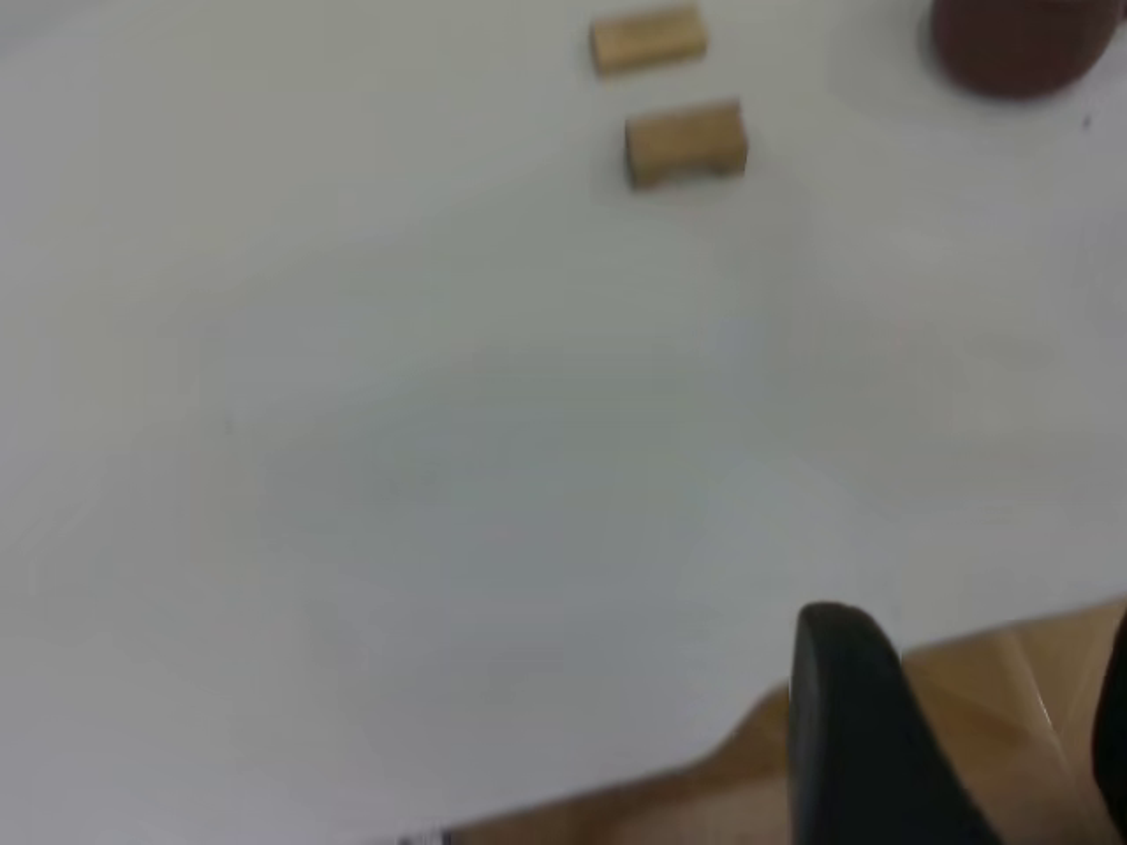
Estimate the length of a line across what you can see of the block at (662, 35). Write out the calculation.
Real span ≈ 6.4 cm
Opposite edges: (592, 50), (705, 26)
Span in the image = sqrt((705 - 592)^2 + (50 - 26)^2) = 116 px
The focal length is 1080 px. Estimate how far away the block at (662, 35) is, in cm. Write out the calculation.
Distance from the camera = focal length * real span / span in the image = 1080 * 6.4 / 116 = 59.6 cm
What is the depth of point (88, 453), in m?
0.543
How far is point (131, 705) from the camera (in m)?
0.496
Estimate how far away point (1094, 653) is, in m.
0.490
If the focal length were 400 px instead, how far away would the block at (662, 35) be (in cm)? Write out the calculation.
Distance from the camera = focal length * real span / span in the image = 400 * 6.4 / 116 = 22.1 cm
